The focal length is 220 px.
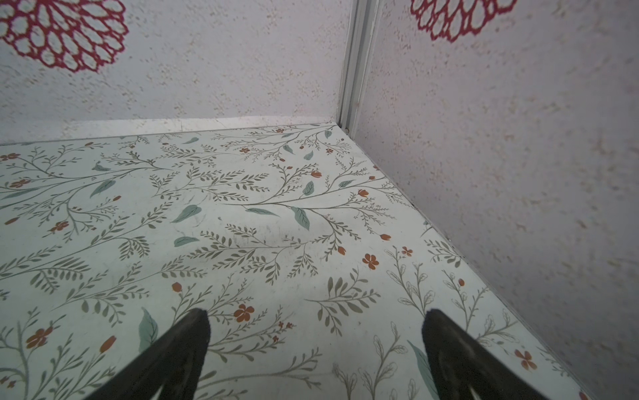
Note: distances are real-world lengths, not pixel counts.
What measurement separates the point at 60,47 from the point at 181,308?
1.337ft

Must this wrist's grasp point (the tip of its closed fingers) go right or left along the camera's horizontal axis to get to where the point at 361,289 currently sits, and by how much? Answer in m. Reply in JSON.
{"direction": "right", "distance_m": 0.042}

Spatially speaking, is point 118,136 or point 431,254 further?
point 118,136

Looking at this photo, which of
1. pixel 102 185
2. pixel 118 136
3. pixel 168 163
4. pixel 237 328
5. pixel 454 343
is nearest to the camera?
pixel 454 343

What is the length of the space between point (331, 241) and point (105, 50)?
0.430 m

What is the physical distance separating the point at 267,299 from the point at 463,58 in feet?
1.095

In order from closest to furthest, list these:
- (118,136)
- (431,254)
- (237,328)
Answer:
(237,328) < (431,254) < (118,136)

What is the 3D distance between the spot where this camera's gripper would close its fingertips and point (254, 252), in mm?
145

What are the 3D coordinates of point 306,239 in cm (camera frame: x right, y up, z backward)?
(-1.2, -4.6, -24.4)

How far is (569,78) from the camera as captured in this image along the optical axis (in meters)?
0.190

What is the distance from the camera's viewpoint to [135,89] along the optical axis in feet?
1.235

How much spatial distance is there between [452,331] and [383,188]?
25.7cm

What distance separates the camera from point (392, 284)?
0.214 metres

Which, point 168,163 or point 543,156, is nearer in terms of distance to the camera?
point 543,156

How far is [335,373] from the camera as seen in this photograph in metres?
0.158

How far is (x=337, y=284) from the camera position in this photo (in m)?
0.209

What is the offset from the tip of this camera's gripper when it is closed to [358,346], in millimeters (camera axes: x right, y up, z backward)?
(33, -59, -77)

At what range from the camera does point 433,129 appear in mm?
322

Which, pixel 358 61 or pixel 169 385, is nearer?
pixel 169 385

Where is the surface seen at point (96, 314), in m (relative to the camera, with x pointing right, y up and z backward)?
(-0.169, -0.087, -0.171)

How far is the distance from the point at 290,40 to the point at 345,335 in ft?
1.456

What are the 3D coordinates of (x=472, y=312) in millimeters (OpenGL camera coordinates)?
(139, -99, -200)

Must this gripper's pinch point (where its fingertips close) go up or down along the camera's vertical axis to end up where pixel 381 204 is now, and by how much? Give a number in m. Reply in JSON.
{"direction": "up", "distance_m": 0.038}

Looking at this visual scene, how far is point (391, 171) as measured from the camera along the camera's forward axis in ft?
1.383

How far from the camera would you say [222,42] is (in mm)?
379

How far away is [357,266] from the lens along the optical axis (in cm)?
22.4

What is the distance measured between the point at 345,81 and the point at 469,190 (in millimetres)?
317
